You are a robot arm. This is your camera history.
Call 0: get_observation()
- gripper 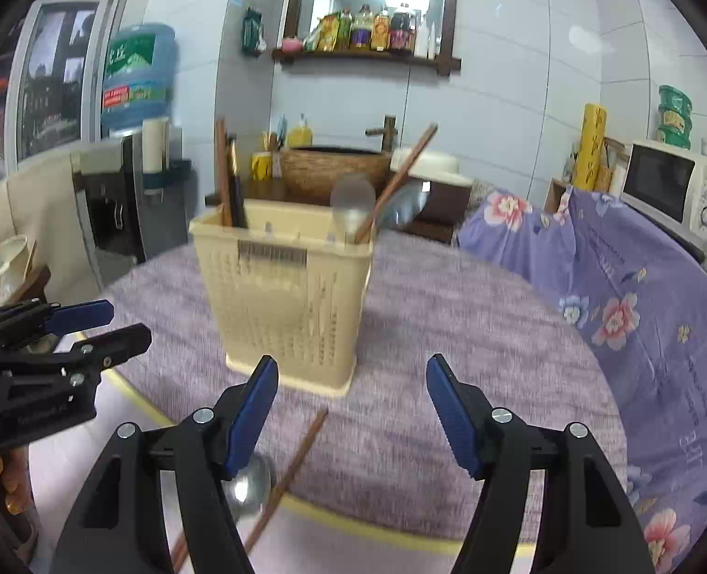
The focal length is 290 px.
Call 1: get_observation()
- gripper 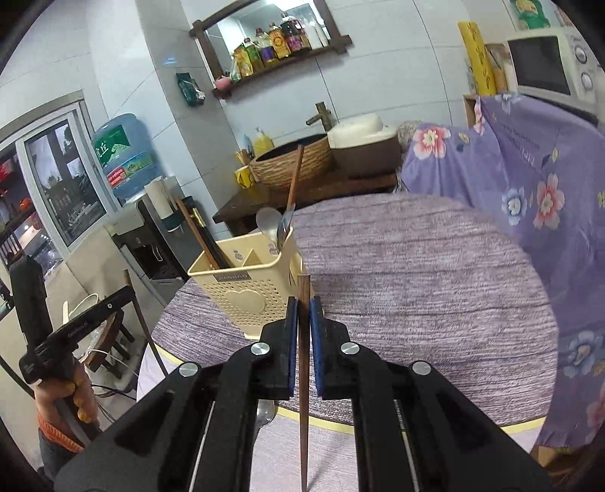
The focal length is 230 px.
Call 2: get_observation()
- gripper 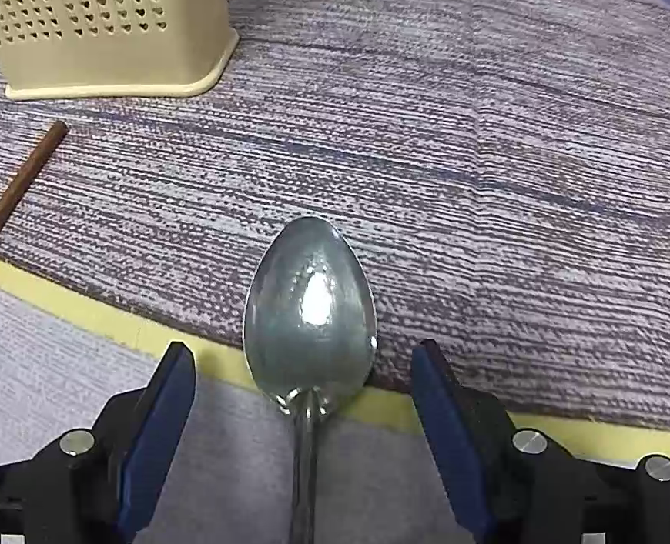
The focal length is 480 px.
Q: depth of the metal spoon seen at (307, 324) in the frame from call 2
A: About 4.8 in
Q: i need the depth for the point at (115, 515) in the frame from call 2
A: About 2.5 in
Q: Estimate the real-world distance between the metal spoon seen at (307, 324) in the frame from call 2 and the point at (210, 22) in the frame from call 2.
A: About 6.0 in
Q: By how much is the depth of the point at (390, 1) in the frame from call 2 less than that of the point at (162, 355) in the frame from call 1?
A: 4.8 in
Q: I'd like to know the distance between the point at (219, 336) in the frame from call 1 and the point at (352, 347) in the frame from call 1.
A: About 14.6 in
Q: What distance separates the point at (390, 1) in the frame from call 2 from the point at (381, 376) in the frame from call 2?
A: About 9.0 in
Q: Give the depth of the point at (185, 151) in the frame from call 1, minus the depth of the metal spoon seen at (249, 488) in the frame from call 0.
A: 29.2 in
